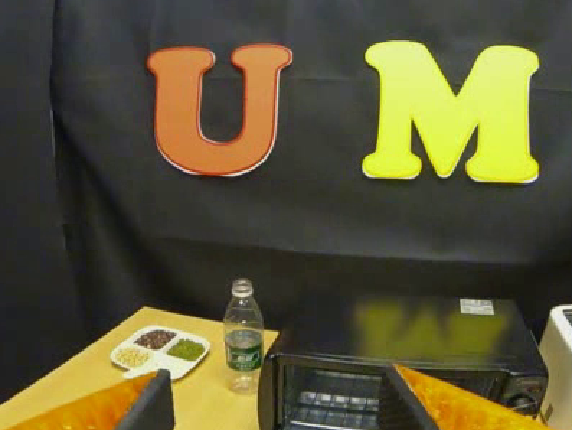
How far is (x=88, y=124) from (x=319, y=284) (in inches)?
24.31

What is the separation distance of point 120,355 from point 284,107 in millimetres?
591

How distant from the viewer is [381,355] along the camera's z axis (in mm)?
476

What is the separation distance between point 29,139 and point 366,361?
818 mm

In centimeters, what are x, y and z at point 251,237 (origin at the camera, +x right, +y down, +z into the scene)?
(-6.8, 5.0, 90.1)

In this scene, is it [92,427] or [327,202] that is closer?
[92,427]

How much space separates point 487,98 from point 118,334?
0.849 m

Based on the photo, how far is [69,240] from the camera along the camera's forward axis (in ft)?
3.226

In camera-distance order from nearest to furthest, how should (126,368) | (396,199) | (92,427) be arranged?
(92,427) < (126,368) < (396,199)

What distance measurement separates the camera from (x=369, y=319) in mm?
562

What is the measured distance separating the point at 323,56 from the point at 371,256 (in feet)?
1.418

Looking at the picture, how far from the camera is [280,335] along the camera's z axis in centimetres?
53.1

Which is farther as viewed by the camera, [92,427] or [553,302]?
[553,302]

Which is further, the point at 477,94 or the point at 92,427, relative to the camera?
the point at 477,94

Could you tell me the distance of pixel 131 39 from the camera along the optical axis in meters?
0.881

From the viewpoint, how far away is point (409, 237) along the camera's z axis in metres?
0.826

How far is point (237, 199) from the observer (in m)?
0.895

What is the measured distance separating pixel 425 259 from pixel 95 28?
33.97 inches

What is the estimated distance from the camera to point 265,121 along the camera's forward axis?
33.78 inches

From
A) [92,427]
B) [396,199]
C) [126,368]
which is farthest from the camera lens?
[396,199]

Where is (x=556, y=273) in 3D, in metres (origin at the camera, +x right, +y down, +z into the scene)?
(0.516, 0.136, 0.768)

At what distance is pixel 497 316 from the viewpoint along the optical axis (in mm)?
543

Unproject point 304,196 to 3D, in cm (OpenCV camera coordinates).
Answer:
(3.5, -3.8, 86.1)
